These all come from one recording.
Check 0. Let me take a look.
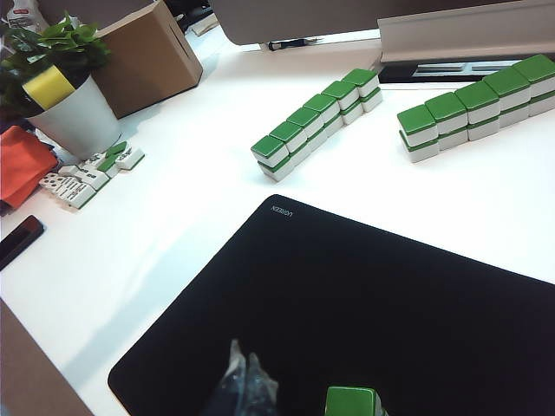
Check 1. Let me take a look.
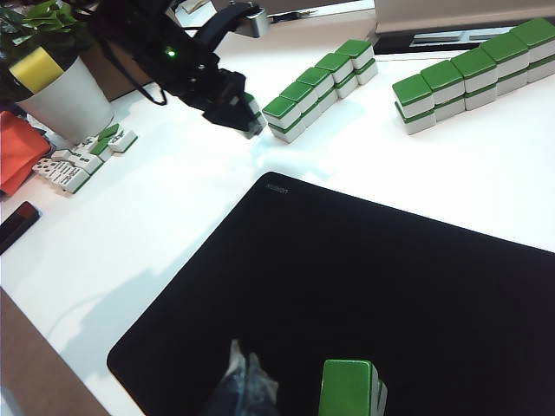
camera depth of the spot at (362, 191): 42 cm.
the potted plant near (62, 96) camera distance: 76 cm.
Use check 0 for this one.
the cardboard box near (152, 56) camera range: 86 cm.
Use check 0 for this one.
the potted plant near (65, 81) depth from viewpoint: 75 cm.
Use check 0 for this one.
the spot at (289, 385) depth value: 33 cm.
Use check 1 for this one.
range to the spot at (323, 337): 33 cm.
